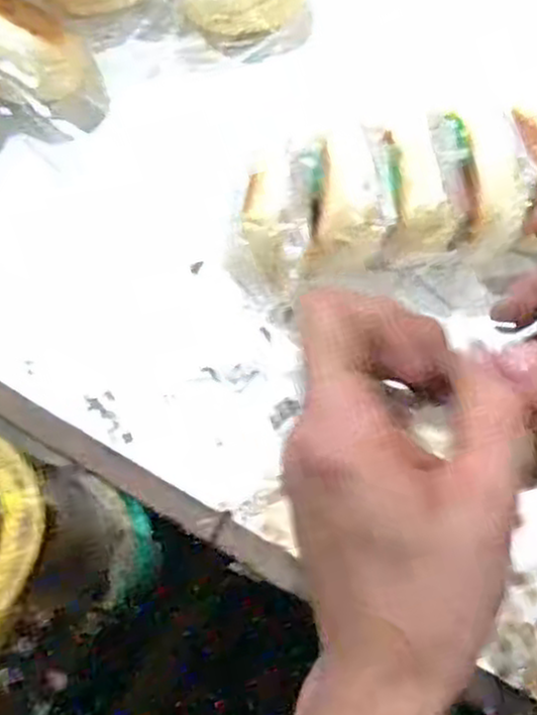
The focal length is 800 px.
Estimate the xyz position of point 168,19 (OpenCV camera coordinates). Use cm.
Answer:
(-6.4, -23.0, 55.8)

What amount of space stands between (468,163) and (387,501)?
0.26m

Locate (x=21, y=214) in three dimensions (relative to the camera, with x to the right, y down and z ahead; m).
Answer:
(-0.157, -0.095, 0.557)

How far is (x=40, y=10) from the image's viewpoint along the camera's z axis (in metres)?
0.56

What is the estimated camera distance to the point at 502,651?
0.42 meters

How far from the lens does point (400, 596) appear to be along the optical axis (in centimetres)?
22.0

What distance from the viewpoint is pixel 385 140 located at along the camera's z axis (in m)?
0.43

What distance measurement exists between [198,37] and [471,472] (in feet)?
1.39

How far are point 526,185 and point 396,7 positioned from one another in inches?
7.88

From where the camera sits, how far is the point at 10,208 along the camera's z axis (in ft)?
1.83

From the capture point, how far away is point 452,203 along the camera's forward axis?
425 mm

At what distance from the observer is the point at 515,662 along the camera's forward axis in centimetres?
42.0

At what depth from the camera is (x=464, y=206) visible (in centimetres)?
42.6

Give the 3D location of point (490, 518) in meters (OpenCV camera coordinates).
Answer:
(0.065, 0.047, 0.226)

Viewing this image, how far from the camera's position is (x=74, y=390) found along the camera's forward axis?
0.51 m

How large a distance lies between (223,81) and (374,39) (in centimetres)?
10.7

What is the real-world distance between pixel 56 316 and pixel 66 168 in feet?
0.34
